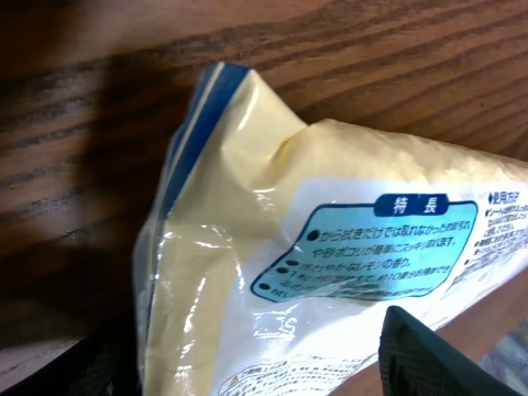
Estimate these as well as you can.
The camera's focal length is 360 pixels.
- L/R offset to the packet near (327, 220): Right: 16 millimetres
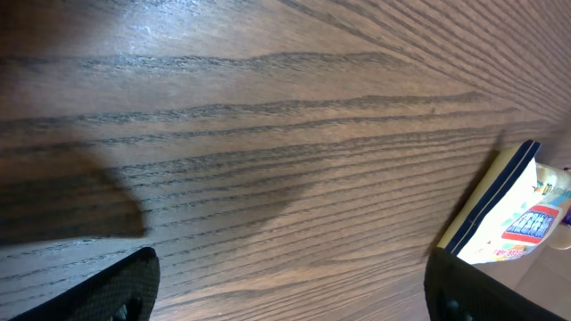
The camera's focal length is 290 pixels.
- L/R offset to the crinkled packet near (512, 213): Right: 199 millimetres
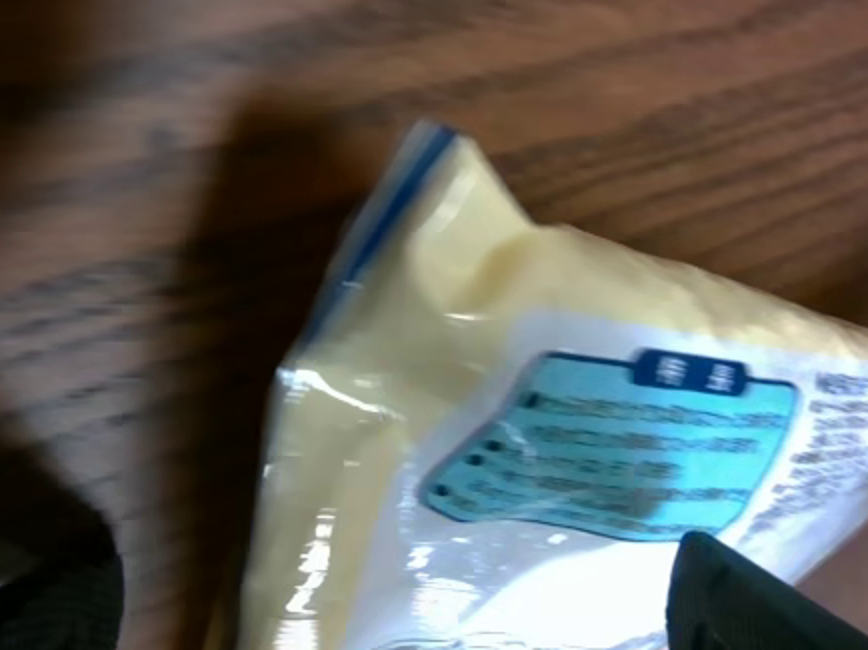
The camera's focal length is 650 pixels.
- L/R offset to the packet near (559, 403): Right: 23 millimetres
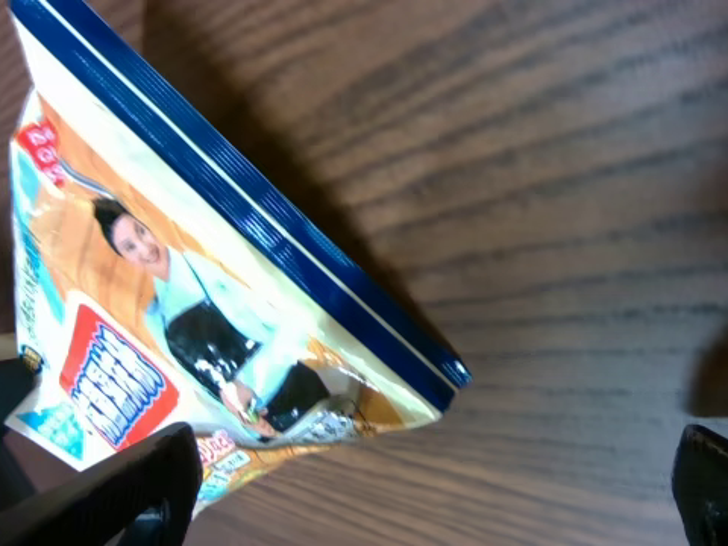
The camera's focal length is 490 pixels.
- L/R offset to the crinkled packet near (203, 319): Left: 61 millimetres
